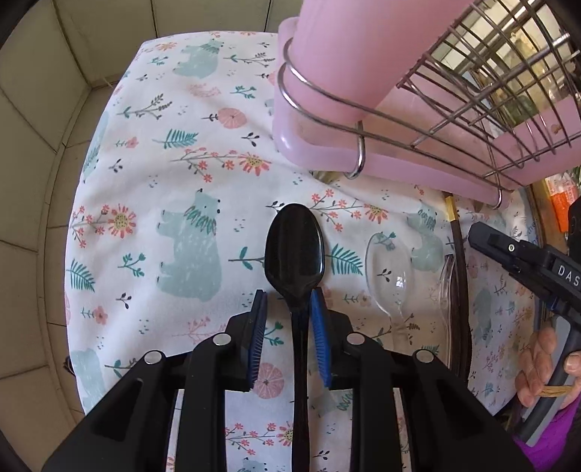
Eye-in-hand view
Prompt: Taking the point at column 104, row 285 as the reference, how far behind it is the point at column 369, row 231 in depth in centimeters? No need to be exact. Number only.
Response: 4

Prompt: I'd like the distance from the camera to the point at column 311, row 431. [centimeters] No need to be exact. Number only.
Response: 11

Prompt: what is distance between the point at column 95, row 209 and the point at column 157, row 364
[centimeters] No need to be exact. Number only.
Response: 11

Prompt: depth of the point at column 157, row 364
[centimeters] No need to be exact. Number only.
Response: 6

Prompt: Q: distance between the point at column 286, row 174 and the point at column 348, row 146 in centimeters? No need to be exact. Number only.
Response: 4

